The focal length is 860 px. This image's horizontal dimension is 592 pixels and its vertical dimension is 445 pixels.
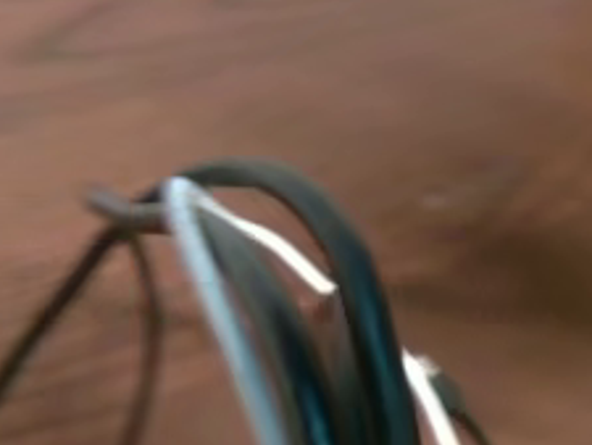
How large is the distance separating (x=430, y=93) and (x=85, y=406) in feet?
1.026

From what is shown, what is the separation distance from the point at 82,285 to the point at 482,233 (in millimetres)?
226

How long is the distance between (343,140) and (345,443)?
46.4 centimetres

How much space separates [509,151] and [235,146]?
6.99 inches

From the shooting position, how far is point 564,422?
1.378 ft

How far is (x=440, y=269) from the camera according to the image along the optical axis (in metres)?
0.475

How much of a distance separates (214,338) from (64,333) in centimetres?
6.9

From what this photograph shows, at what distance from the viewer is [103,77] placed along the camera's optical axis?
530mm

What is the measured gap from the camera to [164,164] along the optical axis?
0.493m

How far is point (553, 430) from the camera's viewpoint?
16.40 inches

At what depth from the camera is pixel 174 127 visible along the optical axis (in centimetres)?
51.4

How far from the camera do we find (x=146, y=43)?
21.99 inches

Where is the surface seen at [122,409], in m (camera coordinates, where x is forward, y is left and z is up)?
(0.390, 0.077, -0.085)

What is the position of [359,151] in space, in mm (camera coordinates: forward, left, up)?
(527, -40, 43)

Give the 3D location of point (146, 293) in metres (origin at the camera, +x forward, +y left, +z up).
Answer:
(0.433, 0.073, -0.036)

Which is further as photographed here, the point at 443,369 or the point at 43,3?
the point at 43,3

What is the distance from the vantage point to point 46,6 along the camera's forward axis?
1.851ft

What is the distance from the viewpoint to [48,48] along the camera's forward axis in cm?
53.9

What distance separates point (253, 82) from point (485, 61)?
173 mm
